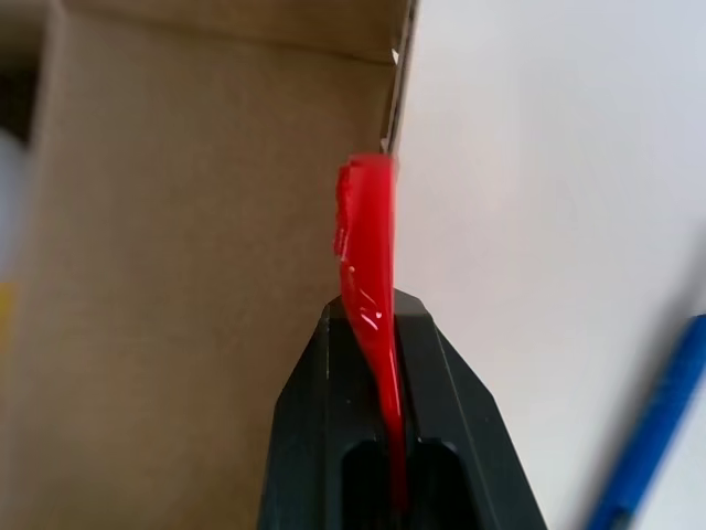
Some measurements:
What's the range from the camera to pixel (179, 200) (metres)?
About 0.133 metres from the camera.

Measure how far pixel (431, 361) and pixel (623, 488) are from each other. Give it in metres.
Roughly 0.166 metres.

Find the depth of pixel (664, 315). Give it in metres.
Approximately 0.188 metres.

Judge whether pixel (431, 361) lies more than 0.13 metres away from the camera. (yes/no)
No.

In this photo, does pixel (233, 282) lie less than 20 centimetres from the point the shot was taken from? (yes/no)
Yes.

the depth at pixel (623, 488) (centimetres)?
17.3 centimetres.

